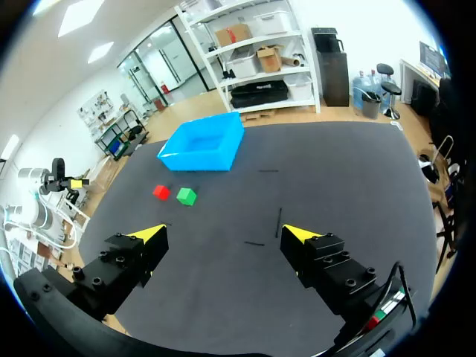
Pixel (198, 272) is 0.000 metres above the work surface.
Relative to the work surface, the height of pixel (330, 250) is 0.178 metres.
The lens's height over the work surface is 0.267 metres.
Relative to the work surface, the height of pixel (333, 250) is 0.177 metres.
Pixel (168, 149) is 0.061 metres above the work surface.
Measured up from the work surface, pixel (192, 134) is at 0.028 metres.
